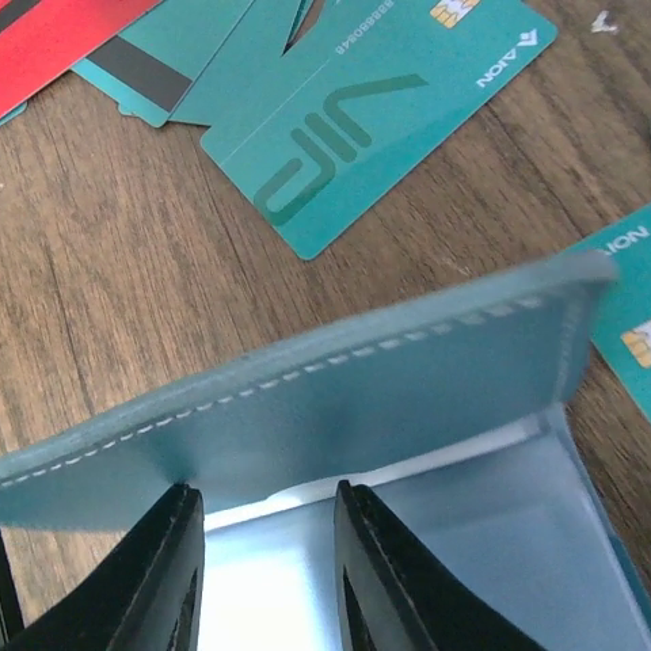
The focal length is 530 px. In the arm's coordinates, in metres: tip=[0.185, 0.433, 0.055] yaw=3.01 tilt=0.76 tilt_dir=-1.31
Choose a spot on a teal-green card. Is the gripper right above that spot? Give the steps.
Teal-green card: pixel (643, 339)
Spot straight below the gripper: (318, 503)
Error right in the picture ≈ 0.072 m
Error up in the picture ≈ 0.036 m
Picture right, in the arm's axes = (cos(yaw), sin(yaw)) = (cos(3.01), sin(3.01)) = (-0.991, 0.131)
Picture up, in the arm's axes = (-sin(yaw), cos(yaw)) = (-0.131, -0.991)
Move = error right · picture right + error up · picture up = 0.072 · (-0.991, 0.131) + 0.036 · (-0.131, -0.991) = (-0.076, -0.026) m
New position = tip + move = (0.185, 0.433) + (-0.076, -0.026) = (0.109, 0.407) m
Distance to move = √((-0.076)² + (-0.026)²) = 0.080 m
Lined up (within 0.02 m)? 0.080 ≥ 0.02, so no
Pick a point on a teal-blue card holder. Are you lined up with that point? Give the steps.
Teal-blue card holder: pixel (513, 518)
Spot straight below the gripper: (318, 503)
Error right in the picture ≈ 0.043 m
Error up in the picture ≈ -0.002 m
Picture right, in the arm's axes = (cos(yaw), sin(yaw)) = (cos(3.01), sin(3.01)) = (-0.991, 0.131)
Picture up, in the arm's axes = (-sin(yaw), cos(yaw)) = (-0.131, -0.991)
Move = error right · picture right + error up · picture up = 0.043 · (-0.991, 0.131) + (-0.002) · (-0.131, -0.991) = (-0.042, 0.008) m
New position = tip + move = (0.185, 0.433) + (-0.042, 0.008) = (0.143, 0.441) m
Distance to move = √((-0.042)² + 0.008²) = 0.043 m
Lined up (within 0.02 m)? 0.043 ≥ 0.02, so no
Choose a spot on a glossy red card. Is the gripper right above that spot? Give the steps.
Glossy red card: pixel (22, 41)
Spot straight below the gripper: (318, 503)
Error right in the picture ≈ -0.112 m
Error up in the picture ≈ 0.166 m
Picture right, in the arm's axes = (cos(yaw), sin(yaw)) = (cos(3.01), sin(3.01)) = (-0.991, 0.131)
Picture up, in the arm's axes = (-sin(yaw), cos(yaw)) = (-0.131, -0.991)
Move = error right · picture right + error up · picture up = -0.112 · (-0.991, 0.131) + 0.166 · (-0.131, -0.991) = (0.089, -0.179) m
New position = tip + move = (0.185, 0.433) + (0.089, -0.179) = (0.274, 0.254) m
Distance to move = √(0.089² + (-0.179)²) = 0.200 m
Lined up (within 0.02 m)? 0.200 ≥ 0.02, so no
